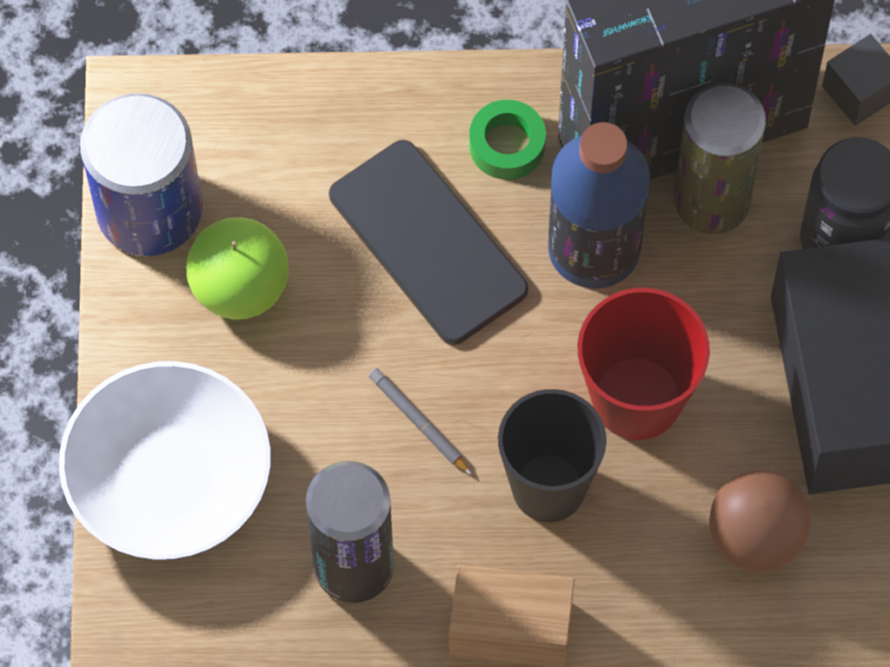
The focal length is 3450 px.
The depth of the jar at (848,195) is 2.3 m.
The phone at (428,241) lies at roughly 2.4 m from the camera.
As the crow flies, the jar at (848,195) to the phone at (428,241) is 0.3 m.
